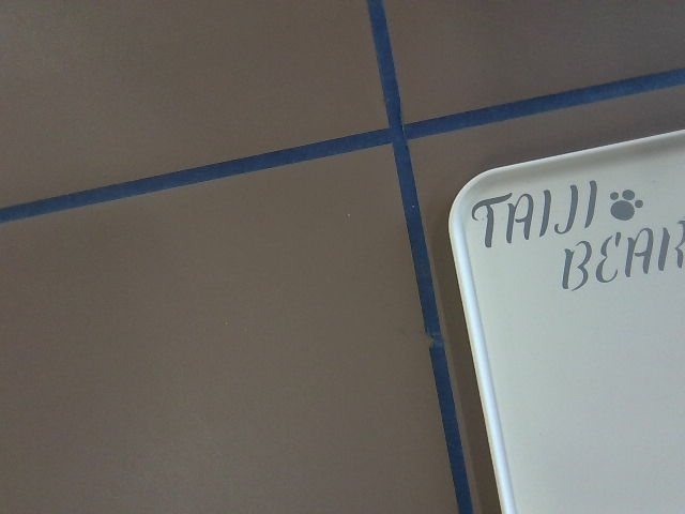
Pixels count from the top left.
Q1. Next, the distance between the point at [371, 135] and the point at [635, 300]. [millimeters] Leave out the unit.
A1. 197

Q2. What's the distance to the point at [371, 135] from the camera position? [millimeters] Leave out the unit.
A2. 319

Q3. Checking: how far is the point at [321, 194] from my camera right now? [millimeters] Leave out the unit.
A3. 325

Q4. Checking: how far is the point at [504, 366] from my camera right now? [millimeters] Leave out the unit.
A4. 324

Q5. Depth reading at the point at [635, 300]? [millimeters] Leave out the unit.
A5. 314

